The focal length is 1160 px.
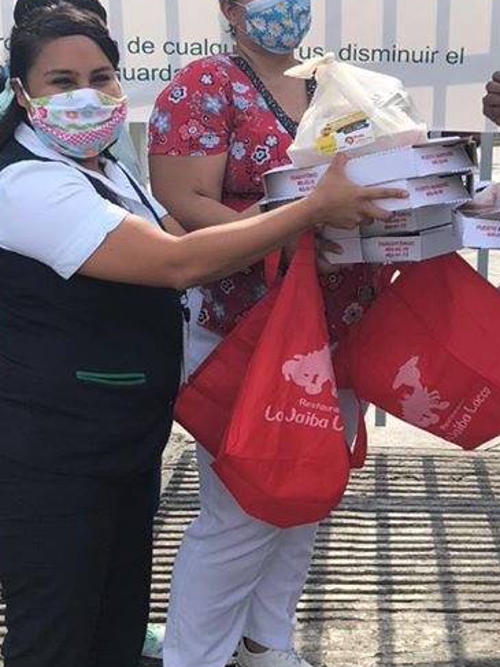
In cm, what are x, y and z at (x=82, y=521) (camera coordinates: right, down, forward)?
(-33, 37, 232)

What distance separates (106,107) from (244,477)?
32.6 inches

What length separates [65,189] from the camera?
2172 millimetres

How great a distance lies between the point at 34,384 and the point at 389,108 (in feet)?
2.99

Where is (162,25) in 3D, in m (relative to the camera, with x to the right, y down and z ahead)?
(-0.32, -1.13, 4.28)

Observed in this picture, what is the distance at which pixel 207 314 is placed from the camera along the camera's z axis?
2.98m

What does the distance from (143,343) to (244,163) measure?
667 millimetres

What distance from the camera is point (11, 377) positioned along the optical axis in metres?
2.31

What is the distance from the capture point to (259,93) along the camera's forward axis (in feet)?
9.47

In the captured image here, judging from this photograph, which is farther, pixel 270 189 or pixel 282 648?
pixel 282 648

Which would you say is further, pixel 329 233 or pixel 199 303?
pixel 199 303

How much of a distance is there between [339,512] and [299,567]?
1.33 metres

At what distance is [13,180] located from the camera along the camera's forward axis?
7.18ft

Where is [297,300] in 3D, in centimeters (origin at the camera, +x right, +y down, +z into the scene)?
(11, -7, 253)

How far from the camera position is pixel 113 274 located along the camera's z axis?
2159 mm

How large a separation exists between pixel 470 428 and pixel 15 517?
105cm

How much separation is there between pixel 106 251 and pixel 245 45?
103 cm

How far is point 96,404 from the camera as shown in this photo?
2.30 m

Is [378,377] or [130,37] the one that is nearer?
[378,377]

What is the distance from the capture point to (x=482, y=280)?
267 cm

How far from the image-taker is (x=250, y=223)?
2.23m

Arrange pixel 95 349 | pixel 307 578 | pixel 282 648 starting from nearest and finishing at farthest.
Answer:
pixel 95 349 < pixel 282 648 < pixel 307 578

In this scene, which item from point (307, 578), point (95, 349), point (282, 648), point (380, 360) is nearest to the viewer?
point (95, 349)
